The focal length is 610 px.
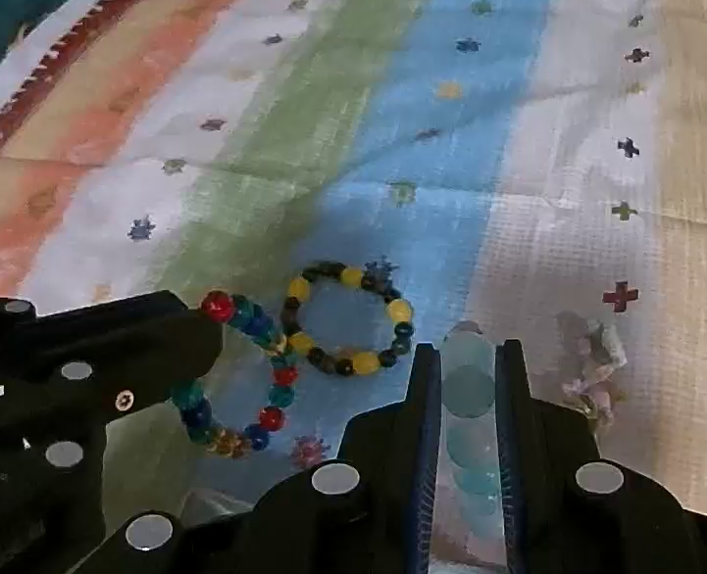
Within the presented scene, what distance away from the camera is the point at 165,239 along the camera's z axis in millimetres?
405

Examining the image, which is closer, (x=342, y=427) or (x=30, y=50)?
(x=342, y=427)

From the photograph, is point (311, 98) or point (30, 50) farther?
point (30, 50)

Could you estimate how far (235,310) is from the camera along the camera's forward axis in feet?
0.546

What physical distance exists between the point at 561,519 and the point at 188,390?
10.3 centimetres

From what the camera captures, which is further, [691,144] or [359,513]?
[691,144]

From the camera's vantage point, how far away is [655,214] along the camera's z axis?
31.6 cm

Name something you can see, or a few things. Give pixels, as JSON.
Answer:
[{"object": "pale blue bracelet", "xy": [467, 395]}]

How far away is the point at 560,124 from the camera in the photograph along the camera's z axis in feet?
1.227

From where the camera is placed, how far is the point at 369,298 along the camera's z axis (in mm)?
341

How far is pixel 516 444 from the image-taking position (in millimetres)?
87

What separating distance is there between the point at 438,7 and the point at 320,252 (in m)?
0.277

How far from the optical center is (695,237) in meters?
0.301

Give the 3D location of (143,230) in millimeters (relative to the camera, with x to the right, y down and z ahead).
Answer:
(-152, -37, 414)

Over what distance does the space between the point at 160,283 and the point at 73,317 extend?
25.3cm

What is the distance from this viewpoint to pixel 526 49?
434mm

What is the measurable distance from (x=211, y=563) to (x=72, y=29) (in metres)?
0.775

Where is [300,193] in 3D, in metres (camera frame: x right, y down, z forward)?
(-0.036, -0.062, 0.401)
